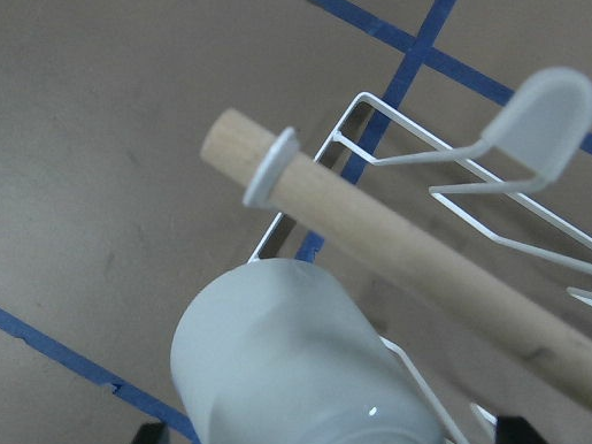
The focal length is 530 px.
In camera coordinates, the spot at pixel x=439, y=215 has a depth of 28.6 centimeters.
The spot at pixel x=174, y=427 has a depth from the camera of 29.0 centimeters.
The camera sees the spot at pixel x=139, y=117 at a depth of 29.4 centimeters.
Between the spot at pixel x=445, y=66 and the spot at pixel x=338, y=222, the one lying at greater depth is the spot at pixel x=445, y=66.
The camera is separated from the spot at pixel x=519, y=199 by 28.3 centimeters.
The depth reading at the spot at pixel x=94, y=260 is 29.3 centimeters.
